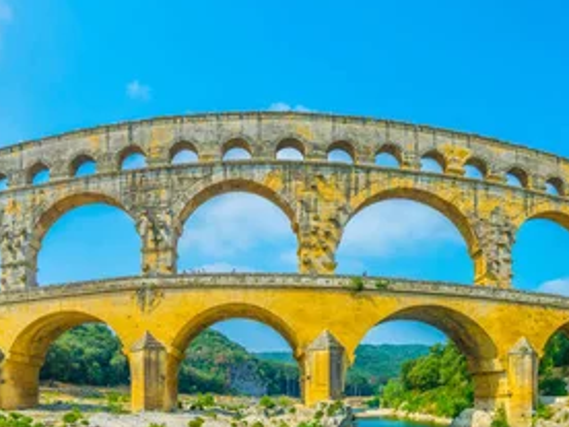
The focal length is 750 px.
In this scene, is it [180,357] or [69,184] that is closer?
[180,357]

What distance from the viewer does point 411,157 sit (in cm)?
3802

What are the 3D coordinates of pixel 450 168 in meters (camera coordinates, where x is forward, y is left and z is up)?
(38.80, -8.60, 2.36)

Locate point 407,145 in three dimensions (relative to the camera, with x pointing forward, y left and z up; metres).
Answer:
(38.14, -6.25, 3.47)

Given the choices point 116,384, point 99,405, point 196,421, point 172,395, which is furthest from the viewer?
point 116,384

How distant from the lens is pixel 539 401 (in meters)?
33.3

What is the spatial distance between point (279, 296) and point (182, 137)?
11259 mm

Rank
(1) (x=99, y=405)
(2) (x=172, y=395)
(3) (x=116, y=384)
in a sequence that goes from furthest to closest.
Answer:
(3) (x=116, y=384)
(1) (x=99, y=405)
(2) (x=172, y=395)

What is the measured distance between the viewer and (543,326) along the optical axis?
33636 millimetres

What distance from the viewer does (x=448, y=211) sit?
37.2m

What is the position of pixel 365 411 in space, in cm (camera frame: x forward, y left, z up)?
(6279, -679, -1650)

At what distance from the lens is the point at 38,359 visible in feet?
110

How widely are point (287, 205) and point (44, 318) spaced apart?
11708 mm

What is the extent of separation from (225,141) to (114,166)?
5.77 metres

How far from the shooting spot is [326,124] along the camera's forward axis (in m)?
37.8

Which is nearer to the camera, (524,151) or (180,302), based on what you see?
(180,302)

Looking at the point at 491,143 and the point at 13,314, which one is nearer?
the point at 13,314

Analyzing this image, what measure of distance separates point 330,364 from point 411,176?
11510mm

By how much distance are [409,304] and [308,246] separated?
538 centimetres

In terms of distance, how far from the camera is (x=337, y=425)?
86.7 ft

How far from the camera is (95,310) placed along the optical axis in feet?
101

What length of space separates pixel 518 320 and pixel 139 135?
66.2 ft

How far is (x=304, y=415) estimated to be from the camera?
26.4m
